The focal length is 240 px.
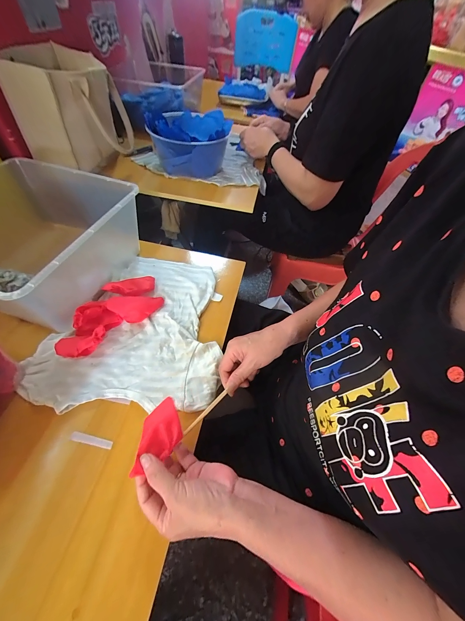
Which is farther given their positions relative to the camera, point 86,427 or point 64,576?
point 86,427

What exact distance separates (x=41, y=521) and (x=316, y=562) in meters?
0.313

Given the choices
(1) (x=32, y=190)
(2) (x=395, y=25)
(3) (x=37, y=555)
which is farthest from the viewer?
(1) (x=32, y=190)

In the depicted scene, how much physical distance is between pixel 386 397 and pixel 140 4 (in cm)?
162.2

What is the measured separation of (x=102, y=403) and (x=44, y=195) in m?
0.496

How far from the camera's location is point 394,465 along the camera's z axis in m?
0.175

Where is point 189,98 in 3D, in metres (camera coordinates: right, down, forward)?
(-0.193, -0.954, 1.076)

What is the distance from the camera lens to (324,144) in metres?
0.558

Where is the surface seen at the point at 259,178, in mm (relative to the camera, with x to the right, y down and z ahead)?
(79, -391, 708)

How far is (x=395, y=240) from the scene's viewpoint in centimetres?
23.0

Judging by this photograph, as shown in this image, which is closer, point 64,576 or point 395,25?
point 64,576

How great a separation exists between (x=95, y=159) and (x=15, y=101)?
17.8 cm

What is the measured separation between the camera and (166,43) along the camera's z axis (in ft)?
3.935

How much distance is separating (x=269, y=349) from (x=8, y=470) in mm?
382

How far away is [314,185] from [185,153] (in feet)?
1.102

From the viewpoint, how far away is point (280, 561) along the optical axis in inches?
9.05

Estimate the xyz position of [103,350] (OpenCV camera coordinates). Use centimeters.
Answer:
(-22.2, 6.8, 41.0)

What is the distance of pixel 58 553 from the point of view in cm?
26.8

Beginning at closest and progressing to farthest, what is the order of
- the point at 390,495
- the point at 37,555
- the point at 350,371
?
the point at 390,495, the point at 350,371, the point at 37,555

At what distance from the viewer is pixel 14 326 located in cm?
43.3

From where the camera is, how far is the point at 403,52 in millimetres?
462

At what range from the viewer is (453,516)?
145 mm

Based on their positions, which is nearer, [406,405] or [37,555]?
[406,405]
